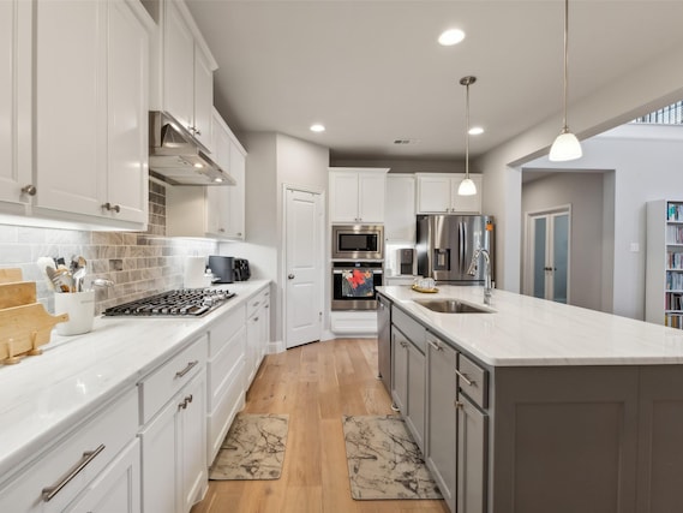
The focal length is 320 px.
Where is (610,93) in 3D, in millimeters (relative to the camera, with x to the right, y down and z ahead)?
(2323, -1416, 2933)

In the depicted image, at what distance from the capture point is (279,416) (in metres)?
2.44

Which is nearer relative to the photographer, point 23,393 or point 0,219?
point 23,393

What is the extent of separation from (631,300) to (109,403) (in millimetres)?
5919

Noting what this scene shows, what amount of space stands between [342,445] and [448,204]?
152 inches

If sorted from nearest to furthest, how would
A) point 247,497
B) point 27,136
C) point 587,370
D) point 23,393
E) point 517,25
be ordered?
point 23,393 → point 27,136 → point 587,370 → point 247,497 → point 517,25

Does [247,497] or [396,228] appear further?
[396,228]

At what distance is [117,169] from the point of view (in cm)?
134

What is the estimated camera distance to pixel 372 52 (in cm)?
244

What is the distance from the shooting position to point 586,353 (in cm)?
117

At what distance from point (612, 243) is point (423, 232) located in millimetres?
2566

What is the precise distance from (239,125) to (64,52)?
2.91m

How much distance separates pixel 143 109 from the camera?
152cm

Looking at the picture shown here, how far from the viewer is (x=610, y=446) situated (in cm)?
117

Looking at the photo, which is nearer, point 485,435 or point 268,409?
point 485,435

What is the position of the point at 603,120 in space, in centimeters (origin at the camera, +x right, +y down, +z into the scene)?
(232, -121, 301)

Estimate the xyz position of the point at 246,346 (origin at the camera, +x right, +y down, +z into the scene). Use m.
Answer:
(-0.77, 0.72, 2.57)

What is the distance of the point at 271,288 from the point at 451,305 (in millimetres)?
2247

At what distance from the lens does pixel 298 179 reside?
13.9 ft

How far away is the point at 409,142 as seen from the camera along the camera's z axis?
4.54 metres

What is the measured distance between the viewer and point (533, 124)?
12.7 ft

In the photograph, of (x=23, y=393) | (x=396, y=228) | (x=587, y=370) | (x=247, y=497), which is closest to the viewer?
(x=23, y=393)

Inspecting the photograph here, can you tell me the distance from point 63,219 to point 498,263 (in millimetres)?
4713
